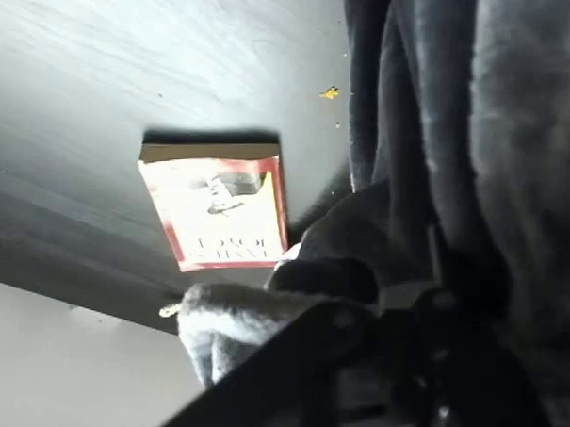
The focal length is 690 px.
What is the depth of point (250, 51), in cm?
45.4
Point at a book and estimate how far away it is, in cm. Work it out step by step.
Position in the image: (213, 184)
Edges: (155, 207), (283, 201)
Span in the image = sqrt((283 - 155)**2 + (207 - 201)**2) = 128 px
True span ~ 10.5 cm
Depth = focal length * true span / span in the image = 690 * 10.5 / 128 = 56.6 cm
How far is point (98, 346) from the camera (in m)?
0.95
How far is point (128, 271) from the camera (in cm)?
69.7
